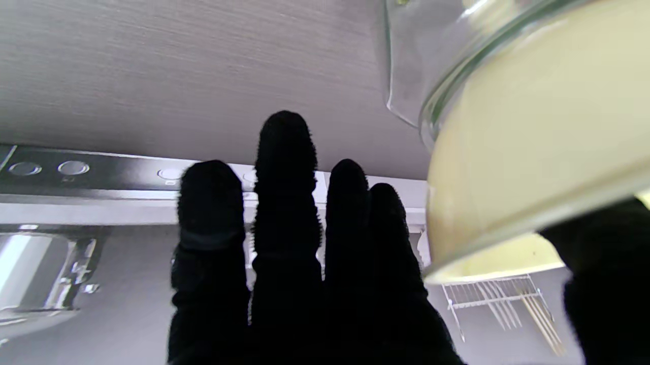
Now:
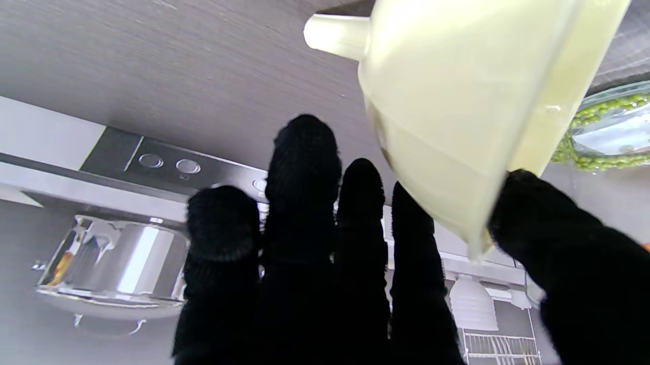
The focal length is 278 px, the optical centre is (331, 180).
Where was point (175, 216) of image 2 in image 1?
[57, 219]
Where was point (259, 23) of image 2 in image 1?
out of view
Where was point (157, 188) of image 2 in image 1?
[32, 194]
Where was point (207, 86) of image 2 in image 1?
[3, 16]
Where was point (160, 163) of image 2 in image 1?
[38, 169]
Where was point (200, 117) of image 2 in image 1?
[39, 82]
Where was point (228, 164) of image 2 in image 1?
[125, 158]
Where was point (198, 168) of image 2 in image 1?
[86, 168]
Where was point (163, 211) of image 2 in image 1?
[39, 216]
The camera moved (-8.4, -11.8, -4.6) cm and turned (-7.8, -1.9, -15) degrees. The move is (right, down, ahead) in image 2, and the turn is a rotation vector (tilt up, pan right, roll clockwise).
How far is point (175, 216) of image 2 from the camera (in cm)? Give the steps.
Match in image 1: (57, 219)
Lens distortion: small
Without the rotation = (57, 219) rotated by (7.8, 1.9, 15) degrees = (77, 112)
Parallax in y = 112 - 216 = -104 px
Pixels from centre = 112 - 180 = -68 px
Depth = (focal length * move down - pixels from centre * move ahead) / parallax = (278 * (-11.8) - (-68) * (-4.6)) / (-104) = (-3280.4 - 312.8) / (-104) = -3593.2 / (-104) = 34.5 cm
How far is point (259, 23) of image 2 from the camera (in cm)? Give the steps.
Match in image 1: out of view, so can't triangulate
Depth by eye: about 14.9 cm
